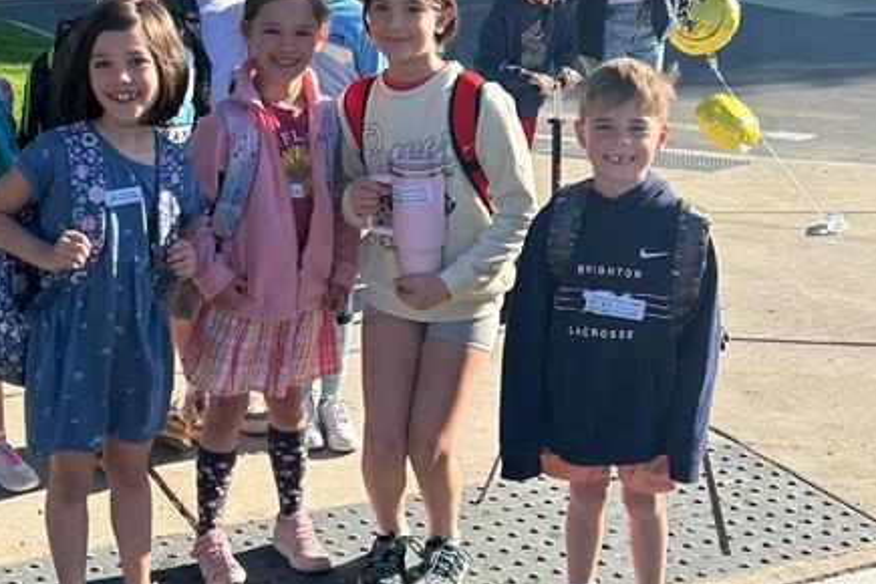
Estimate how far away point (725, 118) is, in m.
4.602
